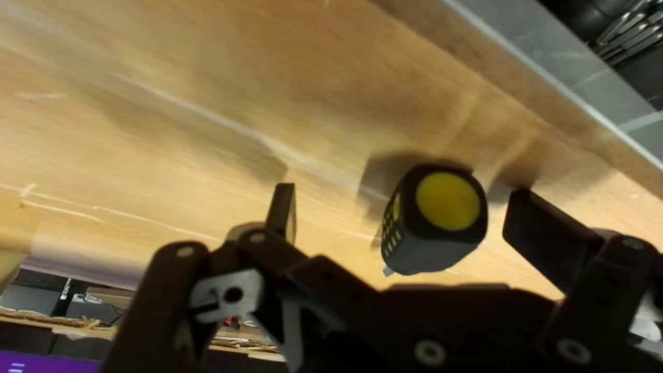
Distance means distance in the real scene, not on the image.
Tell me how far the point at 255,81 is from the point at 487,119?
0.077 m

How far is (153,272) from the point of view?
3.85 inches

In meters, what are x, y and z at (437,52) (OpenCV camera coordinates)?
(0.029, -0.037, 0.105)

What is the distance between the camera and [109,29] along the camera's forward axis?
10.6 cm

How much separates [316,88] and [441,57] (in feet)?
0.126

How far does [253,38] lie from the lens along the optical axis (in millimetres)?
105

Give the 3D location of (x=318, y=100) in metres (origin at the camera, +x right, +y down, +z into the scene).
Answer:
(-0.005, -0.028, 0.124)

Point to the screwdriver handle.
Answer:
(435,241)

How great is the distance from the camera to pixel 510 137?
13.2 centimetres

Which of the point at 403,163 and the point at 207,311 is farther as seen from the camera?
the point at 403,163

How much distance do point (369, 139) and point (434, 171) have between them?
0.095 ft

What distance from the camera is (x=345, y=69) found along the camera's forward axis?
0.366ft

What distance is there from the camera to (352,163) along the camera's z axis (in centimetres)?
15.5

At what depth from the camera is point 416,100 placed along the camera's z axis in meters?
0.120

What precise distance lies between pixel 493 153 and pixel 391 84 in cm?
5.2

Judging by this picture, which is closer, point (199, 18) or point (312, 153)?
point (199, 18)

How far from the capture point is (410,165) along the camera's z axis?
15.1 cm
